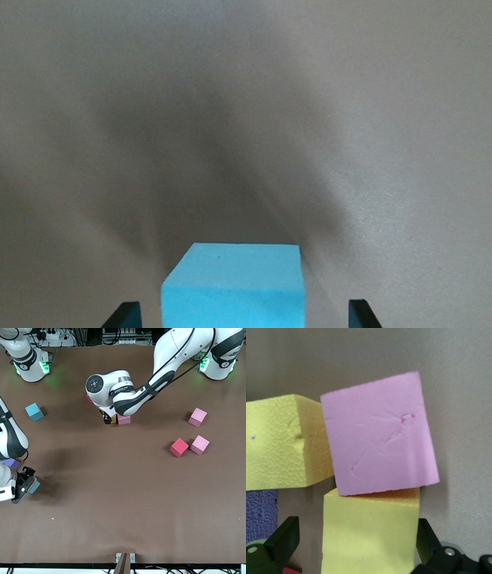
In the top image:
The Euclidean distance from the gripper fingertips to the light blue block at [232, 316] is 21 mm.
